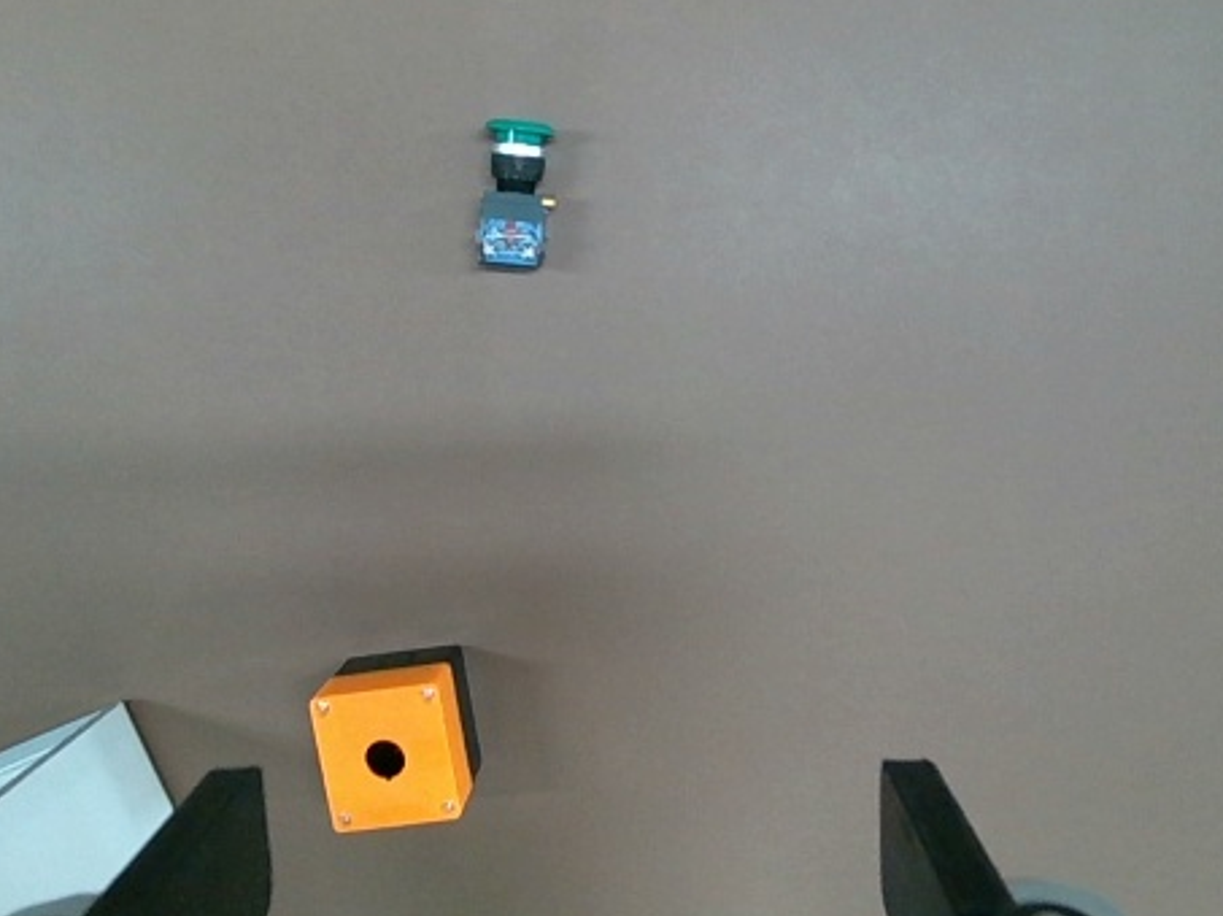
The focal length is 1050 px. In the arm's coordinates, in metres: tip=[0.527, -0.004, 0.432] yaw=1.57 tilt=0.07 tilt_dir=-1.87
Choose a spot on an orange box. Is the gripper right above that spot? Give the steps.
Orange box: pixel (395, 722)
Where the gripper would land: (669, 432)
Gap right in the image ≈ -0.147 m
Gap up in the image ≈ -0.150 m
Image right, in the arm's axes = (cos(yaw), sin(yaw)) = (cos(1.57), sin(1.57)) = (0.001, 1.000)
Image up, in the arm's axes = (-sin(yaw), cos(yaw)) = (-1.000, 0.001)
Move = gap right × image right + gap up × image up = -0.147 × (0.001, 1.000) + (-0.150) × (-1.000, 0.001) = (0.150, -0.147) m
Goal = tip + move = (0.527, -0.004) + (0.150, -0.147) = (0.677, -0.151) m
Length of the move = √(0.150² + (-0.147)²) = 0.210 m
Lined up (within 0.02 m)? 0.210 ≥ 0.02, so no
